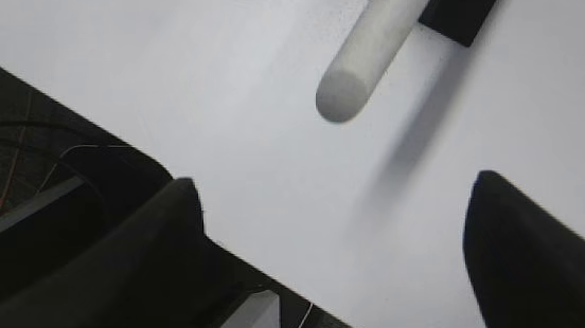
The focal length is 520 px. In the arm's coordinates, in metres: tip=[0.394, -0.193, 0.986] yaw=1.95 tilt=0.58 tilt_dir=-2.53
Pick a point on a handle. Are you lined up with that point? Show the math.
Handle: at (387, 20)
Going straight down, the gripper lands at: (378, 195)
Error right in the picture ~ 0.012 m
Error up in the picture ~ 0.064 m
Picture right, in the arm's axes = (cos(yaw), sin(yaw)) = (cos(1.95), sin(1.95)) = (-0.370, 0.929)
Picture up, in the arm's axes = (-sin(yaw), cos(yaw)) = (-0.929, -0.370)
Move = error right * picture right + error up * picture up = 0.012 * (-0.370, 0.929) + 0.064 * (-0.929, -0.370) = (-0.064, -0.013) m
Goal = tip + move = (0.394, -0.193) + (-0.064, -0.013) = (0.330, -0.206) m
Distance to move = sqrt((-0.064)**2 + (-0.013)**2) = 0.065 m
Lined up (within 0.02 m)? 0.065 >= 0.02, so no
